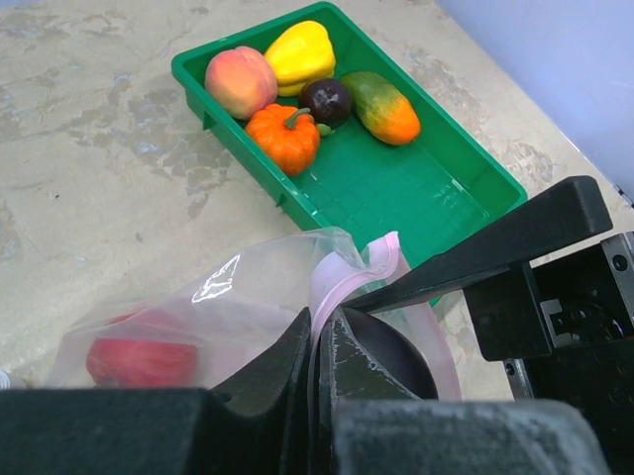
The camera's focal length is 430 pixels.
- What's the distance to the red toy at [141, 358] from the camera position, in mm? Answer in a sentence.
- Seen from the camera, the red toy at [141, 358] lies at a depth of 335 mm.
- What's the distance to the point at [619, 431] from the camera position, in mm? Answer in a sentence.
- Seen from the camera, the point at [619, 431] lies at a depth of 141 mm.
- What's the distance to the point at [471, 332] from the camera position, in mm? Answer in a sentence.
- Seen from the camera, the point at [471, 332] lies at a depth of 469 mm.
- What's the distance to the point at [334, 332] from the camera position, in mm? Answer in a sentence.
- Seen from the camera, the point at [334, 332] lies at a depth of 112 mm.
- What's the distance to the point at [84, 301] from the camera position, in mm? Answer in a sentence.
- Seen from the camera, the point at [84, 301] lies at a depth of 389 mm.
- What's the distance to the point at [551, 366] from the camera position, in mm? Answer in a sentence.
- Seen from the camera, the point at [551, 366] lies at a depth of 164 mm.
